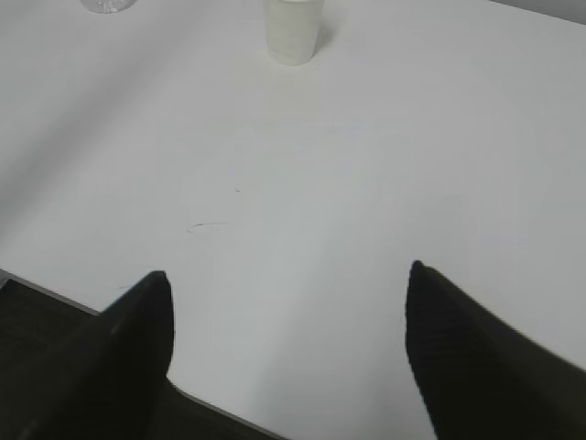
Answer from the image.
Quick one: how much further out is the point at (282,47) than the point at (406,184)? (in cm) Round it. Don't use digits.
seven centimetres
Which one is closer up, the point at (453,186) or the point at (81,392)?
the point at (81,392)
From the camera's point of view, is the point at (267,35) or the point at (303,291) farther away?
the point at (267,35)
Checking: how far is the point at (457,134) from my camera right now? (in cm) Round it. Don't use digits.
forty-six centimetres
From the point at (81,392), how far is the point at (267,35)? (in cm) Round it. Don't use digits.
forty-eight centimetres
